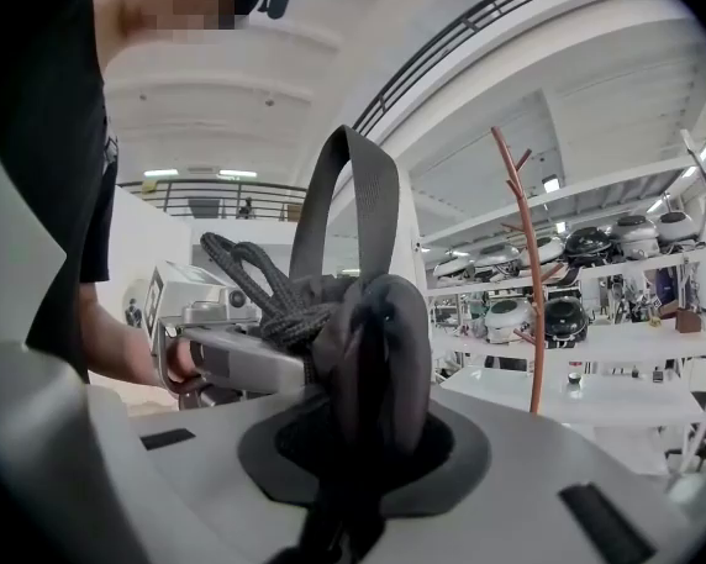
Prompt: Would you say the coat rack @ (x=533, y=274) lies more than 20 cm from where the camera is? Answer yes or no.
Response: Yes

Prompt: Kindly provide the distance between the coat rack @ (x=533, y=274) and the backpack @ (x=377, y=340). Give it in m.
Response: 0.732 m

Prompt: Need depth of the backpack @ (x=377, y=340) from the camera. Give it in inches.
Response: 3.2 in

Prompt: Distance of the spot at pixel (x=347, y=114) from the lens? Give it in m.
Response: 2.738 m

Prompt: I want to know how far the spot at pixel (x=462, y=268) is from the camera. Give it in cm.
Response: 140.9 cm

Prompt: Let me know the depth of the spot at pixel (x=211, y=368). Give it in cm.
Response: 11.3 cm

